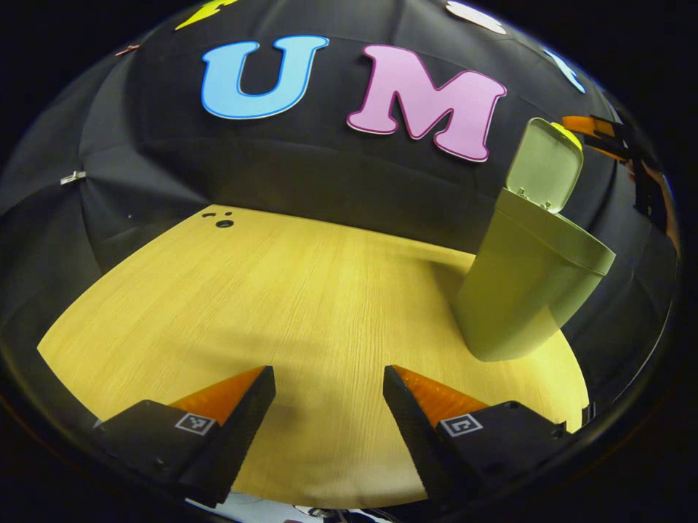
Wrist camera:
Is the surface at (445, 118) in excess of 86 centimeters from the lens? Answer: no
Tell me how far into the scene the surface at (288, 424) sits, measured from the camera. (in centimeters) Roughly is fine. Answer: Looks like 20 centimeters.
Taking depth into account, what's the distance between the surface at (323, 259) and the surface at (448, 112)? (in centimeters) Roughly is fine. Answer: That's roughly 50 centimeters.
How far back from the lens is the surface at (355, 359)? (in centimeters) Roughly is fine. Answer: The depth is 31 centimeters.
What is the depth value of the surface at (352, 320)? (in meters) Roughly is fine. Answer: Maybe 0.37 meters.
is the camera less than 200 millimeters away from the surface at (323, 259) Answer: no
